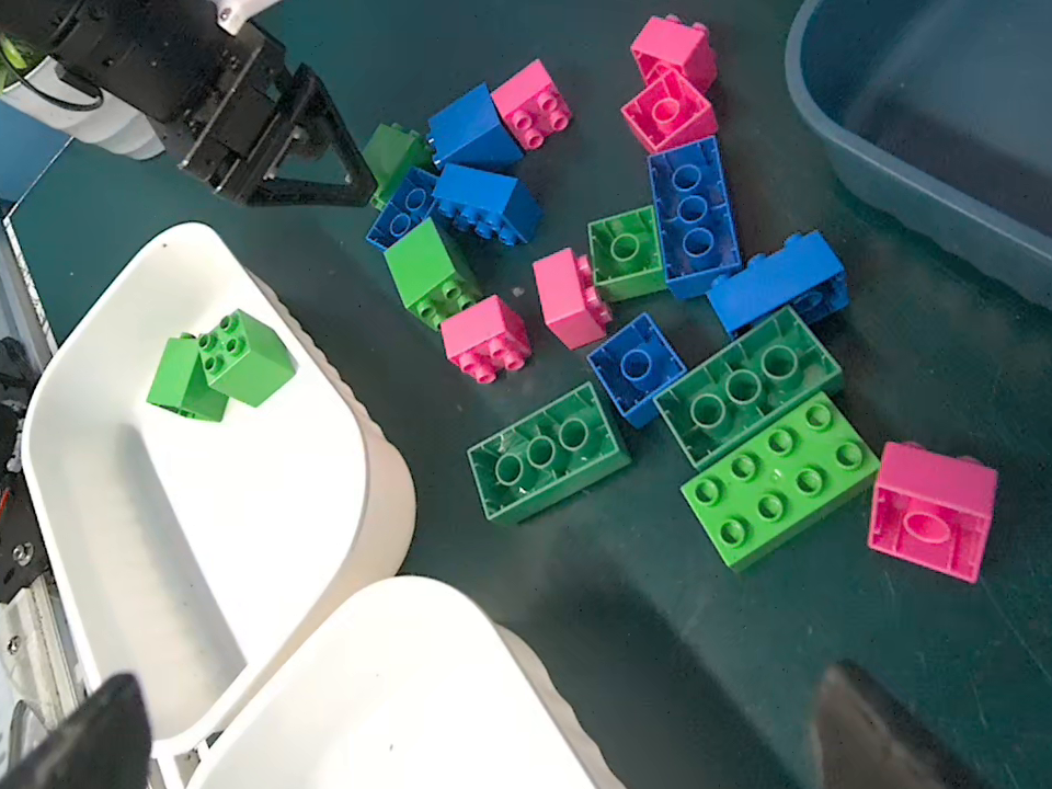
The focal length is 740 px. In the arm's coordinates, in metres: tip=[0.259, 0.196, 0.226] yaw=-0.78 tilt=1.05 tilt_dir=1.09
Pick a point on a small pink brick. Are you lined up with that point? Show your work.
Small pink brick: at (484, 336)
Going straight down, the gripper lands at: (733, 715)
Offset right in the image ≈ -0.081 m
Offset up in the image ≈ 0.145 m
Image right, in the arm's axes = (cos(yaw), sin(yaw)) = (cos(-0.78), sin(-0.78)) = (0.711, -0.703)
Image up, in the arm's axes = (-sin(yaw), cos(yaw)) = (0.703, 0.711)
Move = offset right · image right + offset up · image up = -0.081 · (0.711, -0.703) + 0.145 · (0.703, 0.711) = (0.044, 0.160) m
Goal = tip + move = (0.259, 0.196) + (0.044, 0.160) = (0.303, 0.356) m
Length of the move = √(0.044² + 0.160²) = 0.166 m
Lined up (within 0.02 m)? 0.166 ≥ 0.02, so no
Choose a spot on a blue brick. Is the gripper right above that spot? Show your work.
Blue brick: at (696, 223)
Going straight down, the gripper lands at: (733, 715)
Offset right in the image ≈ 0.019 m, after correcting for the viewing angle (in raw pixels, the point is left of the landing spot)
Offset up in the image ≈ 0.175 m
Image right, in the arm's axes = (cos(yaw), sin(yaw)) = (cos(-0.78), sin(-0.78)) = (0.711, -0.703)
Image up, in the arm's axes = (-sin(yaw), cos(yaw)) = (0.703, 0.711)
Move = offset right · image right + offset up · image up = 0.019 · (0.711, -0.703) + 0.175 · (0.703, 0.711) = (0.137, 0.111) m
Goal = tip + move = (0.259, 0.196) + (0.137, 0.111) = (0.396, 0.307) m
Length of the move = √(0.137² + 0.111²) = 0.176 m
Lined up (within 0.02 m)? 0.176 ≥ 0.02, so no
